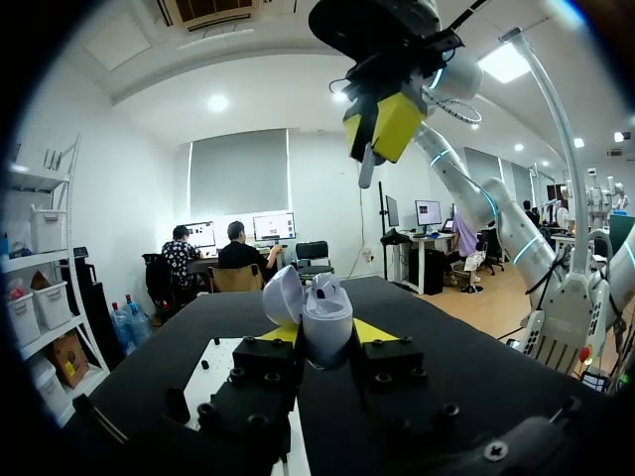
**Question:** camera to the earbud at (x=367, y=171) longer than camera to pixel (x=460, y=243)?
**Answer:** no

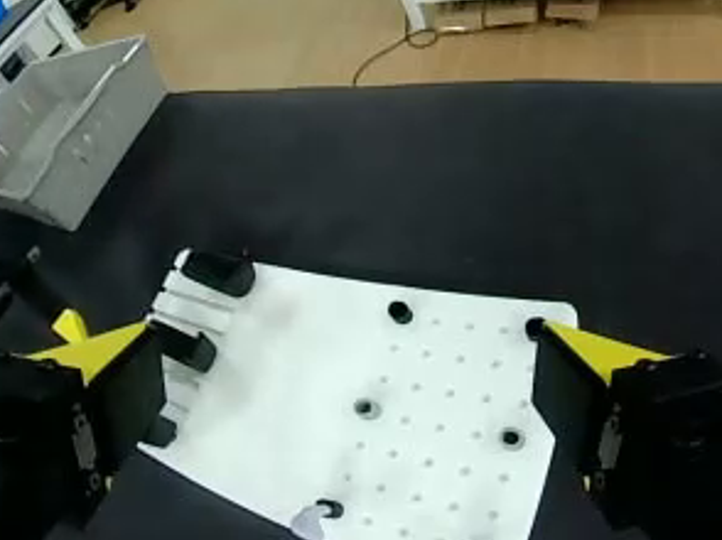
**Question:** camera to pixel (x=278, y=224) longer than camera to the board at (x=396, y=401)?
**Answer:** yes

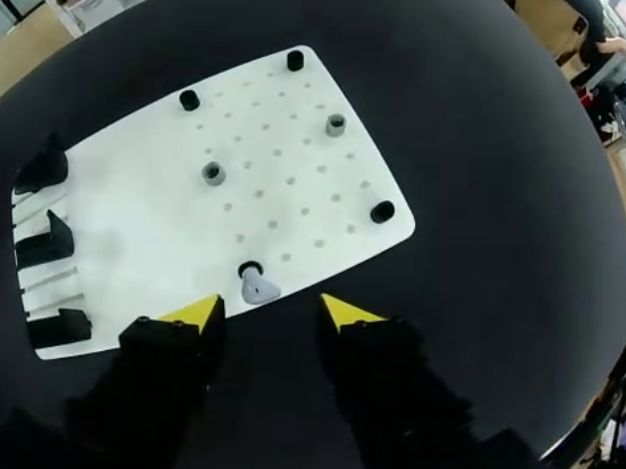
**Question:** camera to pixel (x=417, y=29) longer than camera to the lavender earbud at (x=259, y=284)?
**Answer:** yes

